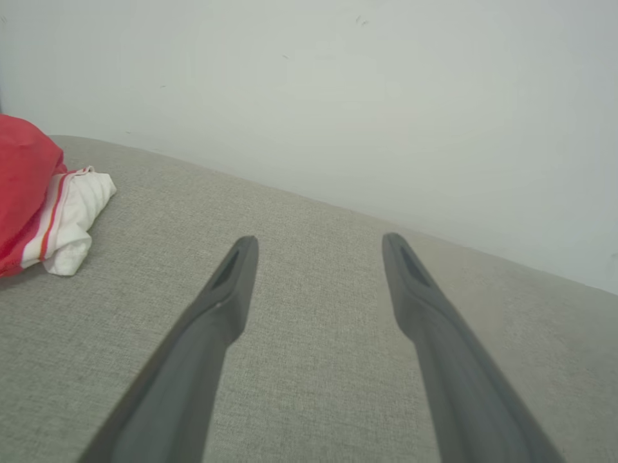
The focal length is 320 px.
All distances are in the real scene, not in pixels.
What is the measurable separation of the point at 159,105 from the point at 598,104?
0.827 metres

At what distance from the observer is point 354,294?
31.6cm

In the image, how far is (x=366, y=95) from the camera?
1.836 ft

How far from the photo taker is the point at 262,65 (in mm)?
553

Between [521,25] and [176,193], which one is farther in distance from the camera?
[521,25]

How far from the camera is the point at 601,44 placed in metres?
0.473

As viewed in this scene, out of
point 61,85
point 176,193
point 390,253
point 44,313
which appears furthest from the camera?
point 61,85

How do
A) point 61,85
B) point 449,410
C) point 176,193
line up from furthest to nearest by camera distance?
point 61,85, point 176,193, point 449,410

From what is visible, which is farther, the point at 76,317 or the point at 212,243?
the point at 212,243

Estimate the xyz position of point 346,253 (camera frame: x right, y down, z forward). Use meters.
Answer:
(0.044, 0.025, 0.373)

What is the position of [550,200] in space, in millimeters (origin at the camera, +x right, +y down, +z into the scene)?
(514, -65, 626)

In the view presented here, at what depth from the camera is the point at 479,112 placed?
553 millimetres

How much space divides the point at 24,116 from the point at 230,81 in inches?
17.57

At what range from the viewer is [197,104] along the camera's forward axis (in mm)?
600

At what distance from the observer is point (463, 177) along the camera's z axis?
0.618m

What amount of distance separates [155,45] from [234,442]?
62.4cm

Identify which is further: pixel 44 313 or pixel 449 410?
pixel 44 313

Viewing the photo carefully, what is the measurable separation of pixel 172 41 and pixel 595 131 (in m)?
0.802

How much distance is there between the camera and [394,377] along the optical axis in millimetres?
250

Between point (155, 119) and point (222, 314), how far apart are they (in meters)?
0.656

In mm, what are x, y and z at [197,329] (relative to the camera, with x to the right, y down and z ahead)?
(-25, 22, 73)

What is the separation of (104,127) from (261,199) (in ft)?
1.422

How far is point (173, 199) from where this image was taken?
0.372 m
